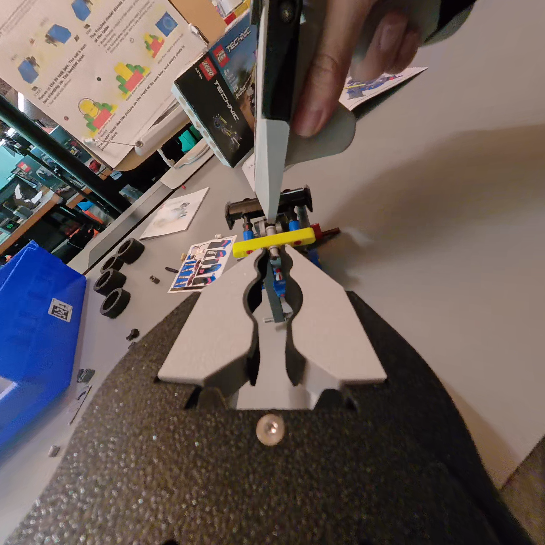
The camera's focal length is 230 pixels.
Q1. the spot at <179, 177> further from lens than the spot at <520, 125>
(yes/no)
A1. yes

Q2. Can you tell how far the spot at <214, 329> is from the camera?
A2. about 79 millimetres

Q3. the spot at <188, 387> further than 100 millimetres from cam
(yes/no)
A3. no

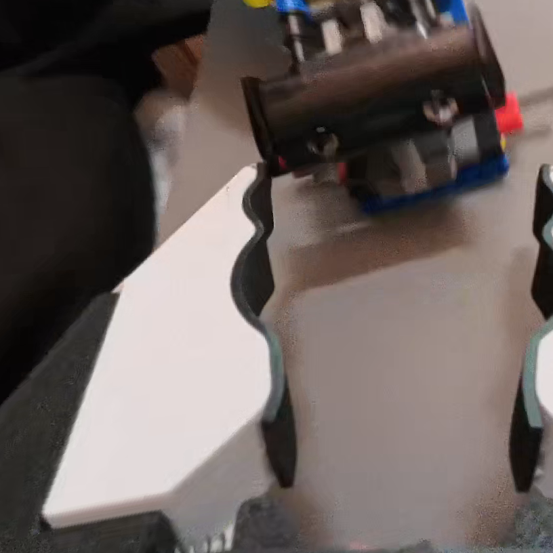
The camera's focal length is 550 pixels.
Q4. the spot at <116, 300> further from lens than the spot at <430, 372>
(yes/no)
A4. no

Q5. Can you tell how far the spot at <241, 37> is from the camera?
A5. about 281 millimetres

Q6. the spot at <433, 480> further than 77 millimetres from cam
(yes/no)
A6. yes

